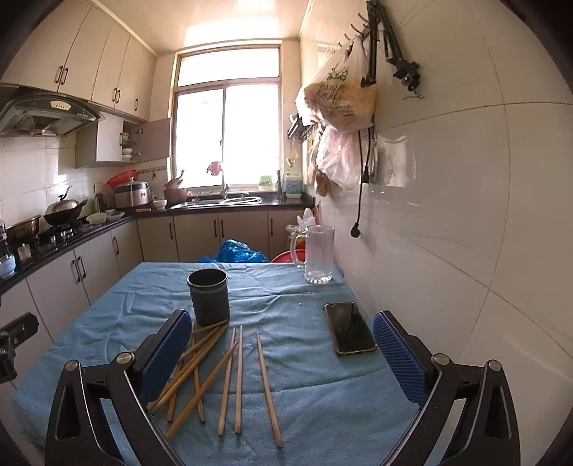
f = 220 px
> Please tell me the depth of the spot at pixel x=370, y=352 as seen from the camera.
A. 34.1 centimetres B. 64.5 centimetres
A
> Looking at this photo, would you say the spot at pixel x=101, y=232 is nearer to the camera than the spot at pixel x=210, y=315?
A. No B. Yes
A
> Estimate the depth separation of the spot at pixel x=242, y=250 relative to the spot at pixel x=405, y=274.
A. 53.6 centimetres B. 98.8 centimetres C. 29.1 centimetres
A
> Please verify whether the lens is less than 23 centimetres from the spot at pixel x=341, y=358.
A. Yes B. No
B
> Tell me how far into the scene the spot at pixel x=152, y=184 sits, measured from the camera.
A. 332.5 centimetres B. 577.1 centimetres C. 191.6 centimetres
C
